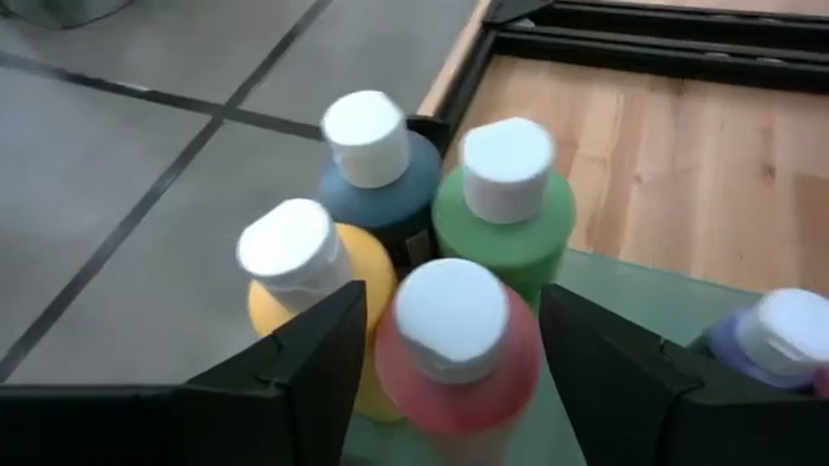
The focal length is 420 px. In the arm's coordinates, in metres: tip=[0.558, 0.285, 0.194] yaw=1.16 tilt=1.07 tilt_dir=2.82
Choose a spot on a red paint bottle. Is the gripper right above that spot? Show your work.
Red paint bottle: pixel (456, 350)
Where the gripper would land: (456, 310)
Offset right in the picture ≈ 0.000 m
Offset up in the picture ≈ -0.013 m
Picture right, in the arm's axes = (cos(yaw), sin(yaw)) = (cos(1.16), sin(1.16)) = (0.399, 0.917)
Picture up, in the arm's axes = (-sin(yaw), cos(yaw)) = (-0.917, 0.399)
Move = offset right · picture right + offset up · picture up = 0.000 · (0.399, 0.917) + (-0.013) · (-0.917, 0.399) = (0.012, -0.005) m
New position = tip + move = (0.558, 0.285) + (0.012, -0.005) = (0.570, 0.280) m
Distance to move = √(0.012² + (-0.005)²) = 0.013 m
Lined up (within 0.02 m)? 0.013 < 0.02, so yes
